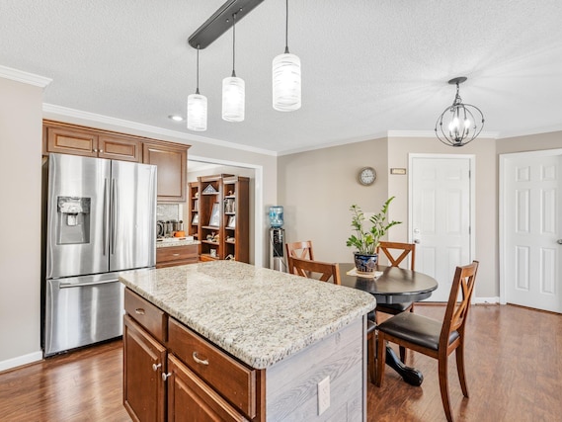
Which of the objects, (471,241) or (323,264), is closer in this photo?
(323,264)

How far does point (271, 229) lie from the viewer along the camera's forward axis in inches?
205

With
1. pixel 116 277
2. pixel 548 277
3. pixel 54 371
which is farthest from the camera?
pixel 548 277

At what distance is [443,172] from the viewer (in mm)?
4136

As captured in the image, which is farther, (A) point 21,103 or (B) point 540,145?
(B) point 540,145

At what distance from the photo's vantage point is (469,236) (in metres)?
4.14

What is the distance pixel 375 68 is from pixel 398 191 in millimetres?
2233

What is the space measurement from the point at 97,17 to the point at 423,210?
4104 millimetres

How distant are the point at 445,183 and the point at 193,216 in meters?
5.05

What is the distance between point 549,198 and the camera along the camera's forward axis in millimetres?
3878

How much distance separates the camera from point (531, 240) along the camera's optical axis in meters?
4.01

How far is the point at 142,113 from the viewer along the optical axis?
3.17 metres

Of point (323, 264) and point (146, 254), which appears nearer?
point (323, 264)

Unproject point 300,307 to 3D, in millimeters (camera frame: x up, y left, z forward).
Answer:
(-400, -79, 1200)

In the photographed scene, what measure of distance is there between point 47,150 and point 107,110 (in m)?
0.77

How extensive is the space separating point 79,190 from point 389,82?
2.94m

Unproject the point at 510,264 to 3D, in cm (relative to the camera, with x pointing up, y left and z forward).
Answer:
(-74, -318, 418)

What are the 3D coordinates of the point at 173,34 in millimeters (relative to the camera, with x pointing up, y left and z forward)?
(1104, 675, 1773)

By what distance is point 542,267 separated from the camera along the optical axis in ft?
13.0

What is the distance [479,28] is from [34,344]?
4018 millimetres

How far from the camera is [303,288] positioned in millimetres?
1512

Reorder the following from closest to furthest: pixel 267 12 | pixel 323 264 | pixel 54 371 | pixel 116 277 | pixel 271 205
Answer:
pixel 267 12, pixel 323 264, pixel 54 371, pixel 116 277, pixel 271 205

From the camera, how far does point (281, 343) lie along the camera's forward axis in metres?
0.88
